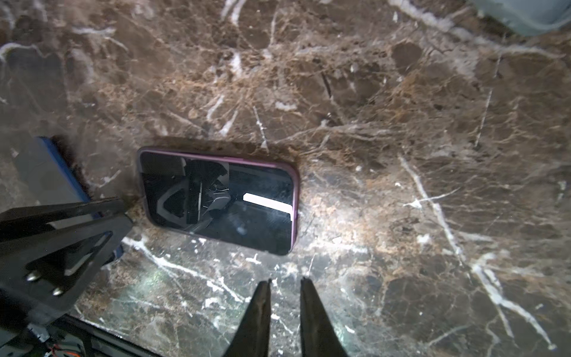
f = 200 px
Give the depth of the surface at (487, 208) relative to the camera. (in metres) 0.131 metres.
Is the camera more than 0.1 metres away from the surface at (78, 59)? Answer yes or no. Yes.
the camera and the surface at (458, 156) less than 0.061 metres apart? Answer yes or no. No.
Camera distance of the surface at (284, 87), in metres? 0.143 metres.
